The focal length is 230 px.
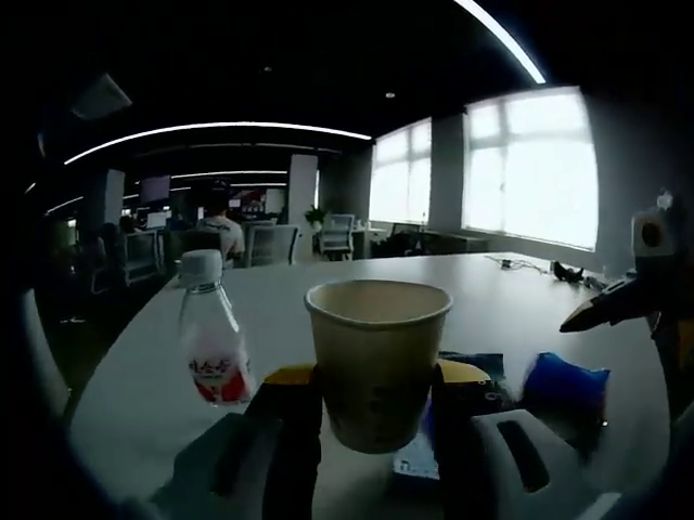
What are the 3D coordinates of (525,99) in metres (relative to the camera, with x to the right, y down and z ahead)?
(1.821, -1.971, 1.664)

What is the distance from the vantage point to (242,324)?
38.1 cm

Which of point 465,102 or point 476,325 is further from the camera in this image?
point 465,102

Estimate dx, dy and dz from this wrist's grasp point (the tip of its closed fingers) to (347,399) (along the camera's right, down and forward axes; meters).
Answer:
(-0.007, 0.005, -0.039)

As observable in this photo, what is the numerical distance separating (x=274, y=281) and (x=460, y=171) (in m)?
2.849

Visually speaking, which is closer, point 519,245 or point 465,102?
point 519,245

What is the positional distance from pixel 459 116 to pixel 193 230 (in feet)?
11.402

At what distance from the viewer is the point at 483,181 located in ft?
8.091

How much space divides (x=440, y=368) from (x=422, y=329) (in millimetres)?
33

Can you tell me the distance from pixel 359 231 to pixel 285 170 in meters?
3.459

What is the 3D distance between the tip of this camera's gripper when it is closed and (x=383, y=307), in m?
0.030

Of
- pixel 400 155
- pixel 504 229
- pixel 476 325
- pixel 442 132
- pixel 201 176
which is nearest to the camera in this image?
pixel 476 325

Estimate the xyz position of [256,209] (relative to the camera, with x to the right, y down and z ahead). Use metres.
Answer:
(-2.748, -1.407, 4.987)

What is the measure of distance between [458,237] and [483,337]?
224.5 cm

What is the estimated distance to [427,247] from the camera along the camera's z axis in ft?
9.408

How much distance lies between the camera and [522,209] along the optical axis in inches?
81.20

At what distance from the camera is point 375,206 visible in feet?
14.598

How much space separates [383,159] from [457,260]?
367.9 cm

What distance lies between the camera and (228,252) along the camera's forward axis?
1.804 m

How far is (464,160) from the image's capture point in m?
2.608

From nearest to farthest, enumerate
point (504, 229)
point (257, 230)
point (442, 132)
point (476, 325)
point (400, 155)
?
point (476, 325), point (257, 230), point (504, 229), point (442, 132), point (400, 155)

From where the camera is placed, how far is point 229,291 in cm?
54.4

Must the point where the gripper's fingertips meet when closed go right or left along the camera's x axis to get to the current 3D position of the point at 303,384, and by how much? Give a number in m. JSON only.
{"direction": "left", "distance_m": 0.026}

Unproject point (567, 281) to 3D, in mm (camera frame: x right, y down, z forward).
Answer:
(965, 66, 811)

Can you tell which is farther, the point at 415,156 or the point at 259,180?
the point at 259,180

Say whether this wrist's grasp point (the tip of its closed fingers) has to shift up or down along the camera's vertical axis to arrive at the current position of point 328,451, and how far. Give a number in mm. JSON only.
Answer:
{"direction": "down", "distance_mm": 116}

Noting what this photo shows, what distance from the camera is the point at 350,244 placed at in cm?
336.5
